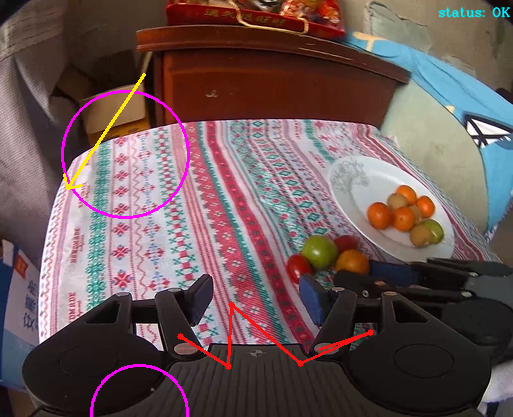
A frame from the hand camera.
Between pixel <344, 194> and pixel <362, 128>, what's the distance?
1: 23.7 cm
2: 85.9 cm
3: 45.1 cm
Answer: 1
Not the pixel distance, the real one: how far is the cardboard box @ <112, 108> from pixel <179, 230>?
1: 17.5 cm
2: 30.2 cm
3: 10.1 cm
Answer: 2
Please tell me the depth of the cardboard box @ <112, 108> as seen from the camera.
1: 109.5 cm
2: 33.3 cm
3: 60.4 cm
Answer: 2
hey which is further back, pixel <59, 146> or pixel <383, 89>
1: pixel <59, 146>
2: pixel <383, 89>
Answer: 2
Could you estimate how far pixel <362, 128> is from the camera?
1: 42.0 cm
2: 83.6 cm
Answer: 1
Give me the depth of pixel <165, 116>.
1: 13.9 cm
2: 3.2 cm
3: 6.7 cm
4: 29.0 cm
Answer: 4
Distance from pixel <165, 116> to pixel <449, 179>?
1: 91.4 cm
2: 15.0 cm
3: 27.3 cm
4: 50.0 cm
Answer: 4
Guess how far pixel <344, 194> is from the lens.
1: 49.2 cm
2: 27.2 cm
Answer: 2
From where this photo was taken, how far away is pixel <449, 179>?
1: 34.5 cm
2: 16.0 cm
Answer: 1
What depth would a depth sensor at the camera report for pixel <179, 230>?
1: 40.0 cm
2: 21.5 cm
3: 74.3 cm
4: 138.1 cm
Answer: 2
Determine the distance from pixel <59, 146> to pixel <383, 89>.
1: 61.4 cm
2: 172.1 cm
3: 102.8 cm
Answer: 1
